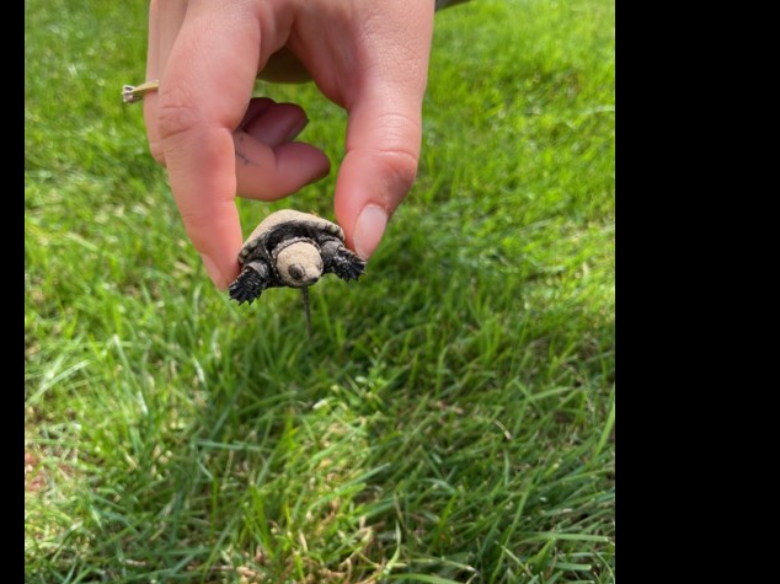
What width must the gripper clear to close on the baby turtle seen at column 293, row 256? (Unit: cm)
3.2
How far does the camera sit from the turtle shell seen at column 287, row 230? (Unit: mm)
244
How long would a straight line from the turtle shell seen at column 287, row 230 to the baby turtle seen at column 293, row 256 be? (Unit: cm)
1.2
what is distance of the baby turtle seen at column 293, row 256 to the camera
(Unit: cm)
23.5
